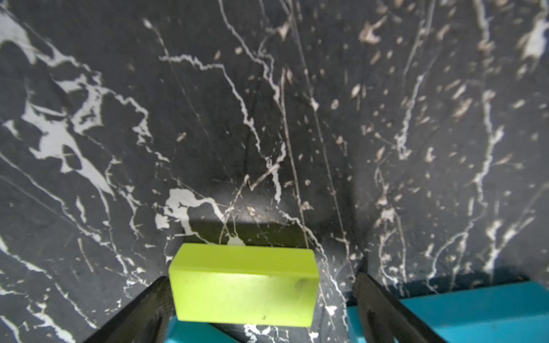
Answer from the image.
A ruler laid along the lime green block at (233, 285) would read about 5.9 cm.
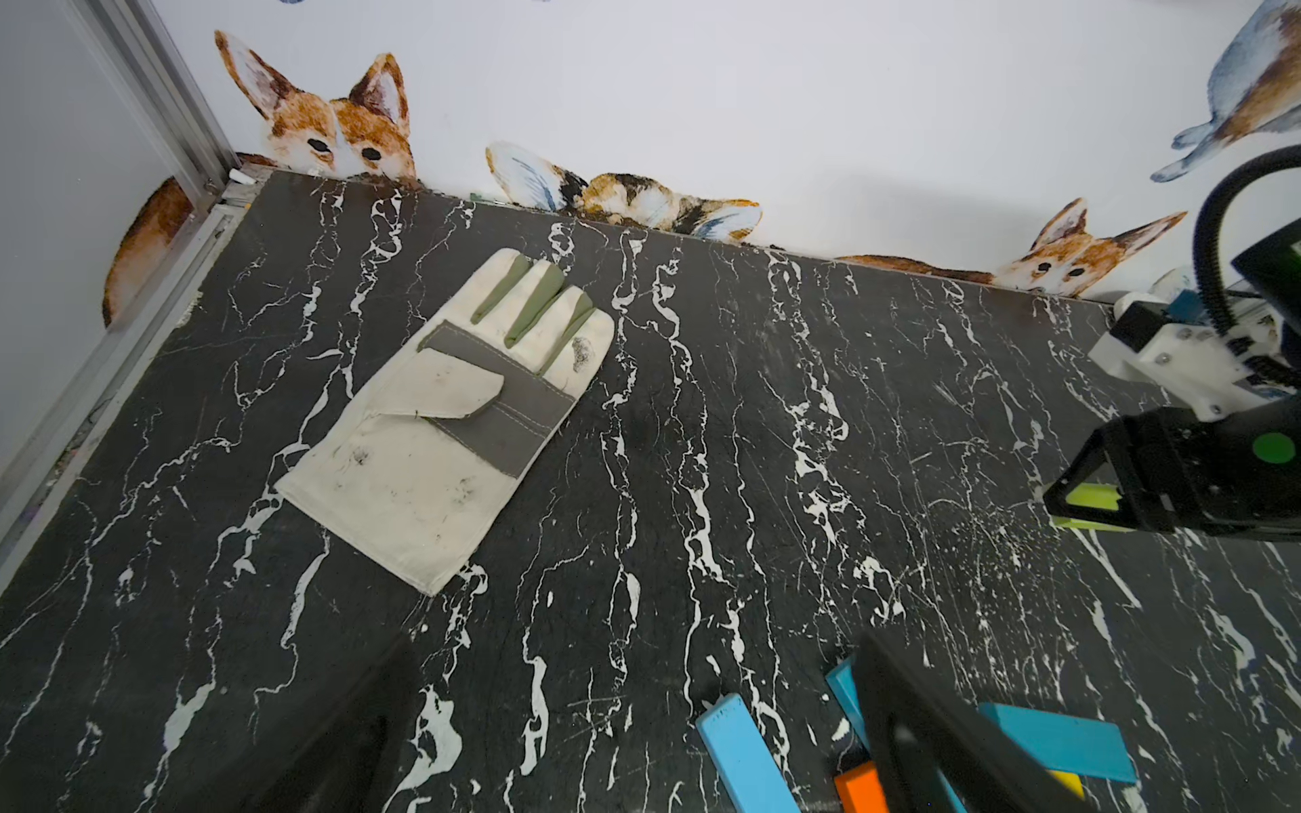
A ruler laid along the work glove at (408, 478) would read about 24.1 cm.
